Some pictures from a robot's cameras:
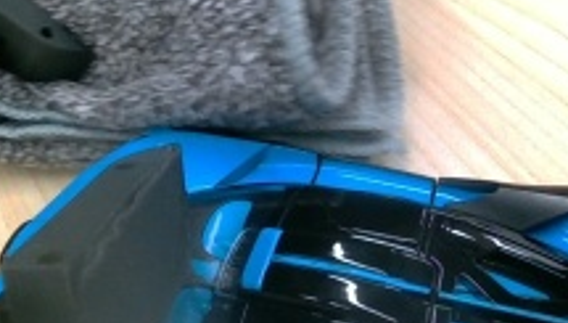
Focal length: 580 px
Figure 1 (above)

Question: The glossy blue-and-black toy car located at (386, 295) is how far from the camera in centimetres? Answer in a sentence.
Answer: The range from the camera to the glossy blue-and-black toy car located at (386, 295) is 9 centimetres.

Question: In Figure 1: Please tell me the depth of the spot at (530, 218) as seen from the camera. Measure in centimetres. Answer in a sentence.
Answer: In camera coordinates, the spot at (530, 218) has a depth of 10 centimetres.

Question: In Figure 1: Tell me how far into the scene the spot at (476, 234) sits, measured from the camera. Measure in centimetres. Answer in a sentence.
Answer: The photo places the spot at (476, 234) at a depth of 10 centimetres.

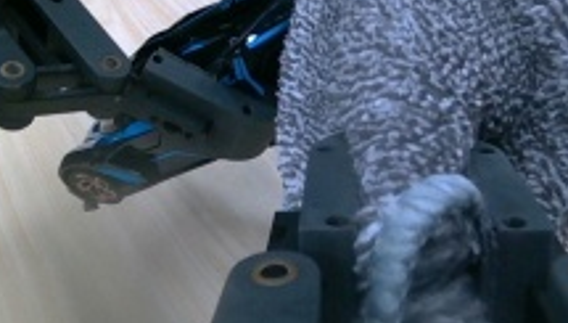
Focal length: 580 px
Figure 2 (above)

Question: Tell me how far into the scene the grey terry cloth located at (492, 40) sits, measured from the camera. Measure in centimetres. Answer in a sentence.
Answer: The distance from the camera to the grey terry cloth located at (492, 40) is 11 centimetres.

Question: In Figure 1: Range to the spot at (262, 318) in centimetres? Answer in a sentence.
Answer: The spot at (262, 318) lies at roughly 9 centimetres from the camera.

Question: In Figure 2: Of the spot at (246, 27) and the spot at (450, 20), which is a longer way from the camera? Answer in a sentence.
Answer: Between the spot at (450, 20) and the spot at (246, 27), the one that lies farther from the camera is the spot at (246, 27).

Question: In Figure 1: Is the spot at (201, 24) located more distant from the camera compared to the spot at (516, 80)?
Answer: No.

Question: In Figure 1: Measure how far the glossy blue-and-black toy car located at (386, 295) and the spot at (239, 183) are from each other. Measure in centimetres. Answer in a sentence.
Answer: The direct distance between the glossy blue-and-black toy car located at (386, 295) and the spot at (239, 183) works out to 4 centimetres.

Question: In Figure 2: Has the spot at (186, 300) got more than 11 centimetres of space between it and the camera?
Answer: Yes.

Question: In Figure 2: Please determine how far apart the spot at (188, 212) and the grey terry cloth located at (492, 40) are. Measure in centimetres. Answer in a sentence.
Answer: The actual distance between the spot at (188, 212) and the grey terry cloth located at (492, 40) is close to 21 centimetres.

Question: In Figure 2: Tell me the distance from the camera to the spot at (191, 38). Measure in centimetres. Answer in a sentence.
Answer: The camera depth at the spot at (191, 38) is 19 centimetres.

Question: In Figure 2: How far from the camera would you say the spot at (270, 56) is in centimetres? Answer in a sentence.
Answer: The distance between the camera and the spot at (270, 56) comes out to 16 centimetres.

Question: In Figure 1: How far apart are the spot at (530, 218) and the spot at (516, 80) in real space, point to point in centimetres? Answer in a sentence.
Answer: The distance from the spot at (530, 218) to the spot at (516, 80) is 7 centimetres.

